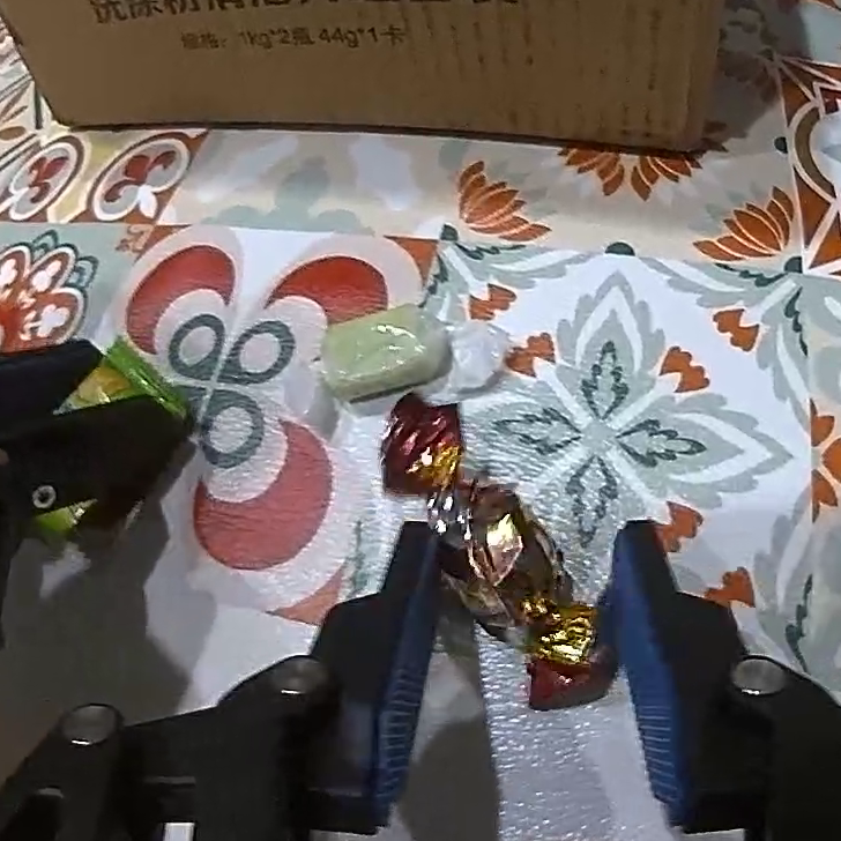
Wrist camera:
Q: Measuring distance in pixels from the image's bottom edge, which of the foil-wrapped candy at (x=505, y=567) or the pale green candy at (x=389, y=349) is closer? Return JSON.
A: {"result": "the foil-wrapped candy"}
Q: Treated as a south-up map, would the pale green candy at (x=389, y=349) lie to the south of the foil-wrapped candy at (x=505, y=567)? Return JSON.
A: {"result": "yes"}
